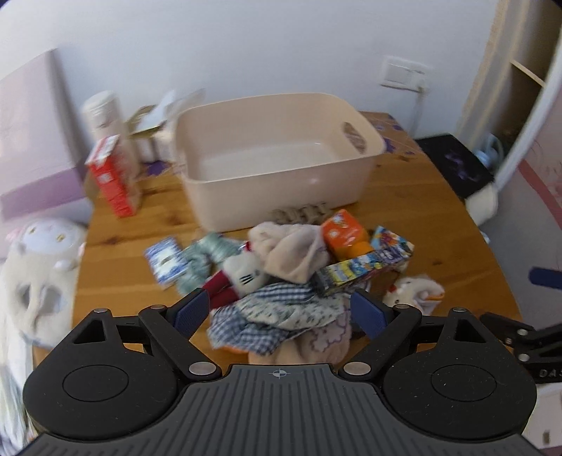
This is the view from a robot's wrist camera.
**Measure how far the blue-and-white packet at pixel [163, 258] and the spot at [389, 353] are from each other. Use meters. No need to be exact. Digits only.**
0.38

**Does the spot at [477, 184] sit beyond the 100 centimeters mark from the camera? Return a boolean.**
False

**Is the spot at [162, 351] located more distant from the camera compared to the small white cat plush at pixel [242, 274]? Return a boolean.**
False

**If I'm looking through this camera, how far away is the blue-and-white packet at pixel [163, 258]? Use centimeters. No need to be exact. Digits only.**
37

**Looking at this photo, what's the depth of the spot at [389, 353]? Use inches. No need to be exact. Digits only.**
3

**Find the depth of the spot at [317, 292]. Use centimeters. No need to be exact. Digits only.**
28

